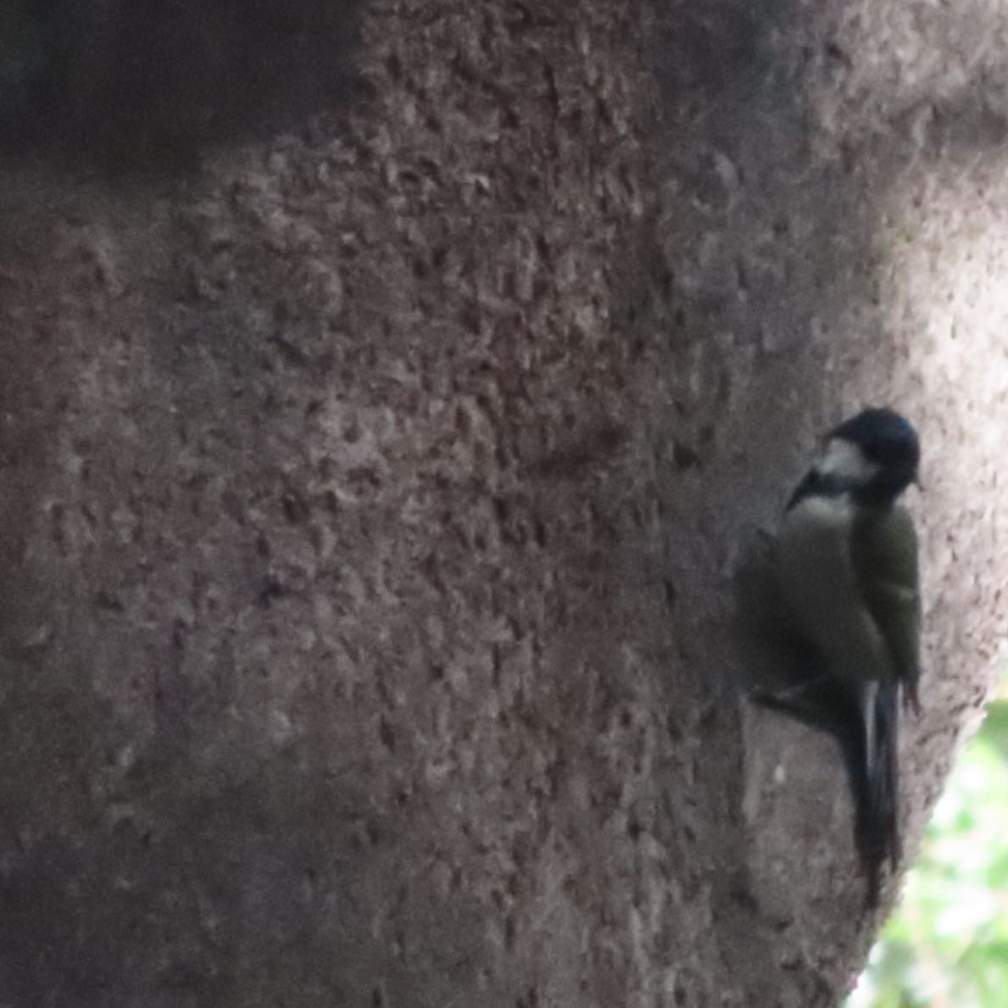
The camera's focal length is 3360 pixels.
Euclidean point (x=766, y=393)–the japanese tit near (x=858, y=613): 0.065 m
depth reading for the japanese tit: 0.892 m
point (x=207, y=325) depth from viewpoint: 0.848 m
point (x=766, y=393) range from camera: 0.906 m
distance between point (x=138, y=214) and point (x=705, y=252): 0.151 m
point (x=138, y=214) depth value: 0.854 m
distance from camera to point (x=705, y=252): 0.906 m
